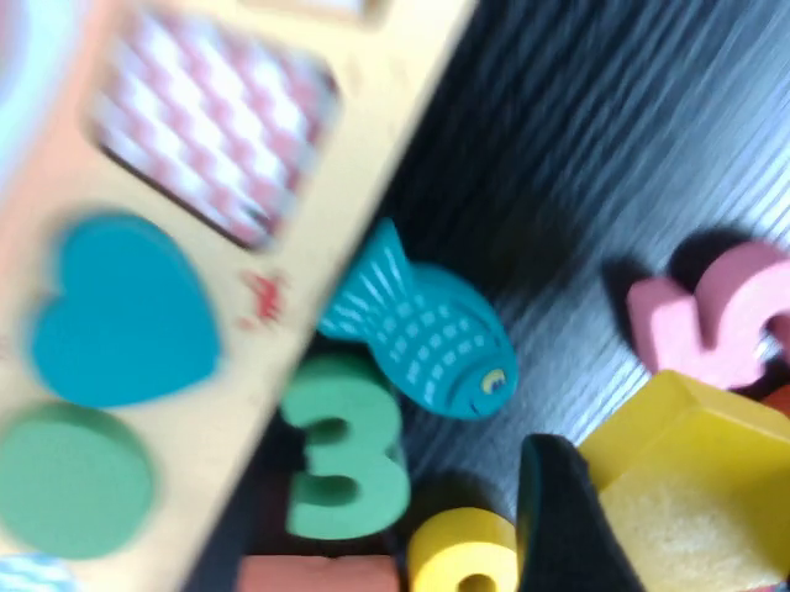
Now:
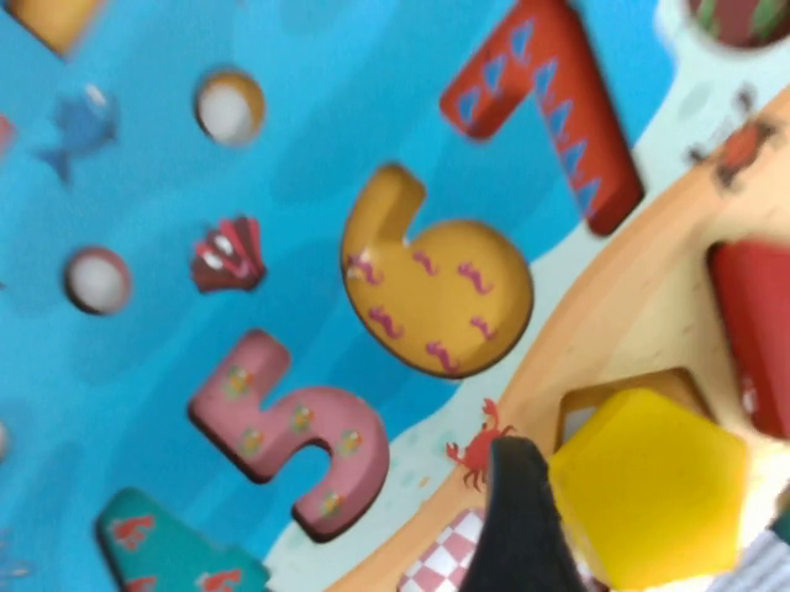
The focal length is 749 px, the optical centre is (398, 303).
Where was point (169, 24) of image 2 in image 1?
out of view
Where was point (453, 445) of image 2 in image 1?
out of view
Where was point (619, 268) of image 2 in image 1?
out of view
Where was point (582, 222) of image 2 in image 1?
out of view
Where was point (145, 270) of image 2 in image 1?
out of view
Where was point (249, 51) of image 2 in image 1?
out of view
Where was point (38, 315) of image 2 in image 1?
out of view
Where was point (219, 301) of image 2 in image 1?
out of view
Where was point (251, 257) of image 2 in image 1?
out of view
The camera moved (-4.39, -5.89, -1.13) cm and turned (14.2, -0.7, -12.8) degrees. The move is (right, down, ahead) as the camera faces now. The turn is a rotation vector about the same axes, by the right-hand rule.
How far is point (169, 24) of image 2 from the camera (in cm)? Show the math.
Same point in image 1: out of view, so can't triangulate
Depth by eye ≈ 12.4 cm
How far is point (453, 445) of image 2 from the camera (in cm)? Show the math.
Same point in image 1: out of view, so can't triangulate
Depth by eye ≈ 14.0 cm
